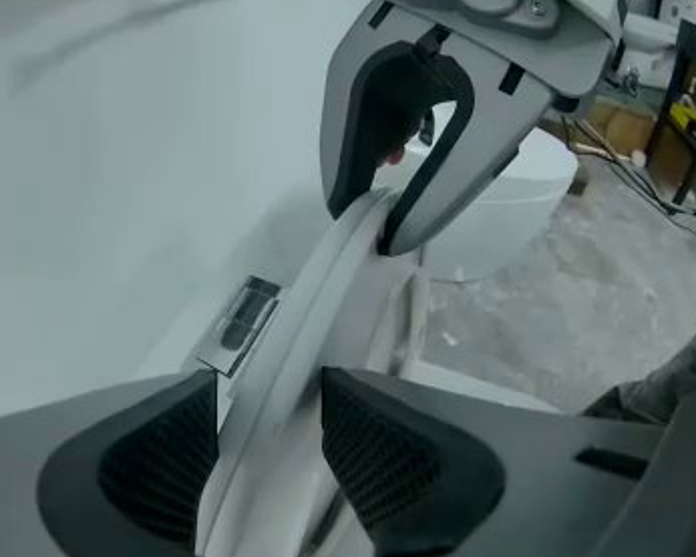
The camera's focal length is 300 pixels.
Which is the far one, point column 212, row 326 or point column 103, row 358?
=> point column 103, row 358
Which is the far one, point column 429, row 226 or point column 260, row 15?
=> point column 260, row 15
Which is the far one, point column 210, row 107 or point column 77, row 328?
=> point column 210, row 107
Give the depth of point column 292, row 377 relative to the camera. Give it in cm. Number only.
=> 9.8
What's the straight distance from point column 77, row 328 over to point column 260, row 15? Give it in cm. Number only.
=> 51.2
